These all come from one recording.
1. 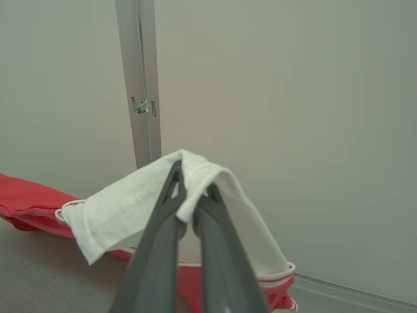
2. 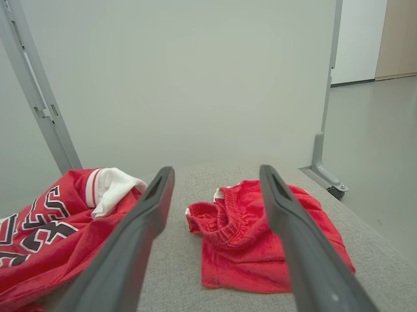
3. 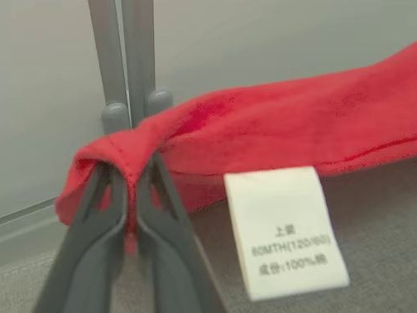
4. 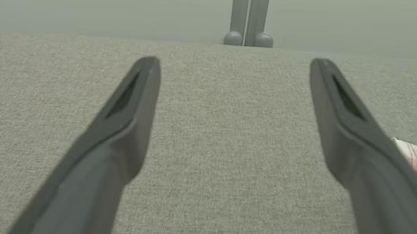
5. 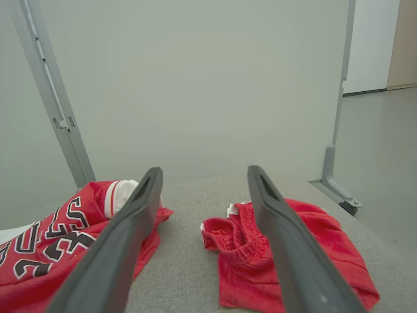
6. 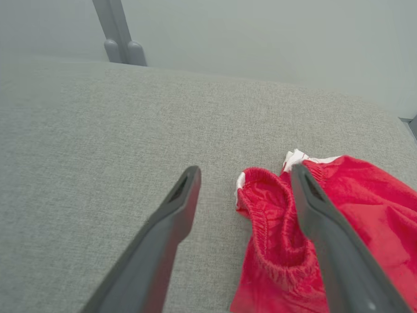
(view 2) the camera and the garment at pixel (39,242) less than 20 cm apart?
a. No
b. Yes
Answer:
a. No
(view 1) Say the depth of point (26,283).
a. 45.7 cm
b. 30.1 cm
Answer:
b. 30.1 cm
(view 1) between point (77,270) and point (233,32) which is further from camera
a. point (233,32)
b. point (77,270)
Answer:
a. point (233,32)
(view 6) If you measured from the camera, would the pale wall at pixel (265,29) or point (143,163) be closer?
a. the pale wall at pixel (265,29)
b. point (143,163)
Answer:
b. point (143,163)
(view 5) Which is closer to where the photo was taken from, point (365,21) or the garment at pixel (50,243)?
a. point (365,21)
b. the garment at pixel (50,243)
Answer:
b. the garment at pixel (50,243)
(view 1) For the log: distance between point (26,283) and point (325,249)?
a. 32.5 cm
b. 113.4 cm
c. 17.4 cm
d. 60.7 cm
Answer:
d. 60.7 cm
